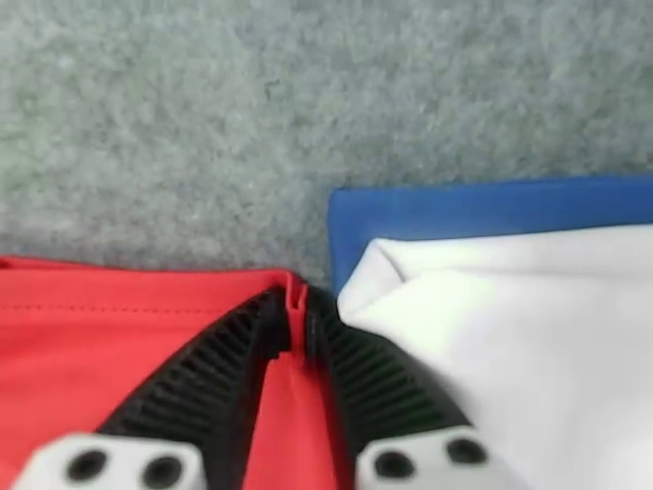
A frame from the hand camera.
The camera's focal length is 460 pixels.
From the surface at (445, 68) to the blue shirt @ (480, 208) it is 3.1 cm.
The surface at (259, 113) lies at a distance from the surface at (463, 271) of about 5.6 cm.
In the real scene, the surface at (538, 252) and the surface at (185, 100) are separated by 8.4 cm, point to point.
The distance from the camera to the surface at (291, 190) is 10.9 cm.
